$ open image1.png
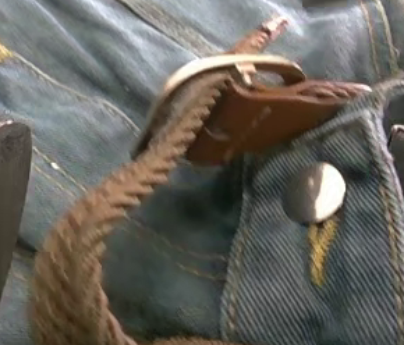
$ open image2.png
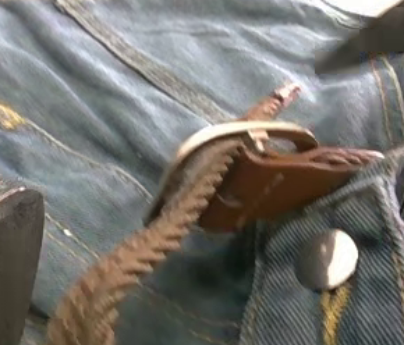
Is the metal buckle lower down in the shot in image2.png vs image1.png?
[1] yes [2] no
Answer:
[1]
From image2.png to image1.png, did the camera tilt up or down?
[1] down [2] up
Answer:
[1]
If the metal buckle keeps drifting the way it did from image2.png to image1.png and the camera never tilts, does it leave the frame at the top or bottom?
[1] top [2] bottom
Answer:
[1]
